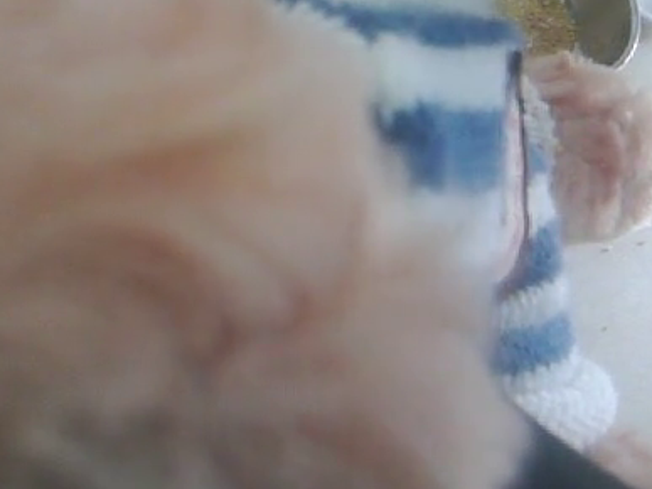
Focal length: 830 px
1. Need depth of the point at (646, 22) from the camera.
490mm.
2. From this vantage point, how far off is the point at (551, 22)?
382mm.
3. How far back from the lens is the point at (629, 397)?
351mm.
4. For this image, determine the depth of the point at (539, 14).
382mm.
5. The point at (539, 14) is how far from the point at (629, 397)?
174mm.
